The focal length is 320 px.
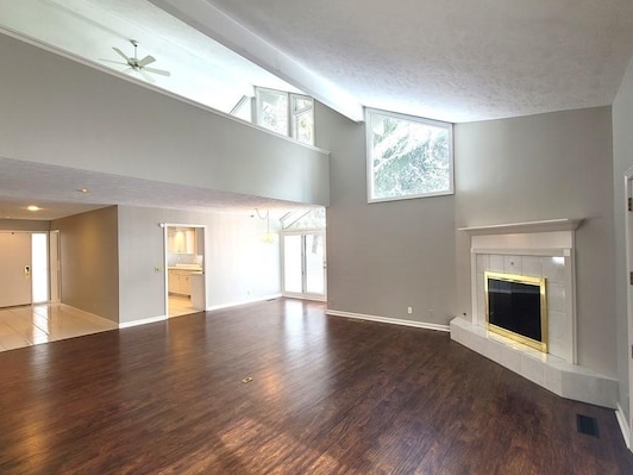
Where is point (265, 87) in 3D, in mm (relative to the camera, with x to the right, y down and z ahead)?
(-1232, -3646, 7888)

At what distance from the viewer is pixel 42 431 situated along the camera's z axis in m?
2.67

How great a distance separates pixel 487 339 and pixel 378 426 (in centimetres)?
240

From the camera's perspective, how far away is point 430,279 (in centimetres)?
573

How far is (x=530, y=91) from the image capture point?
10.0 feet

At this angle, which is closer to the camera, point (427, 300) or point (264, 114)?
point (427, 300)

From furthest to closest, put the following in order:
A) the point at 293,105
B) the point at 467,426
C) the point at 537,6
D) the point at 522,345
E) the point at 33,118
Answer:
the point at 293,105 → the point at 522,345 → the point at 33,118 → the point at 467,426 → the point at 537,6

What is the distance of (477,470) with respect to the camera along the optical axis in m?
2.10

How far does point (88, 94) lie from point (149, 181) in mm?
1075

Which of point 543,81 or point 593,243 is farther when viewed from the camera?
point 593,243

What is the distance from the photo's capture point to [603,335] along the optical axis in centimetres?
321

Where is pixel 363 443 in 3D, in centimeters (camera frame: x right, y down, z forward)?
(37, 161, 243)

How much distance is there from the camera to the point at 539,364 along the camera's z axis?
343 cm

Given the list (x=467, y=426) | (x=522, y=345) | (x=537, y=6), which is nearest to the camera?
(x=537, y=6)

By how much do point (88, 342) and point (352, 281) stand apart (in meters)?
4.89

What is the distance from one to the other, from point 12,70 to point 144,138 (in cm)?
121

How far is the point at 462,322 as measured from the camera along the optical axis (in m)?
5.05

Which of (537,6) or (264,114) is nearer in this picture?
(537,6)

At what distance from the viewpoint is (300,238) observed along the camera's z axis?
9352mm

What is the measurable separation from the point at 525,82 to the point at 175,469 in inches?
165

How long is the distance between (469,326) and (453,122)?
3.25 metres

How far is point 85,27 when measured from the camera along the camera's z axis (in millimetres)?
5652

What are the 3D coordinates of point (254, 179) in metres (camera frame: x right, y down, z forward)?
(-1.05, -0.97, 5.38)
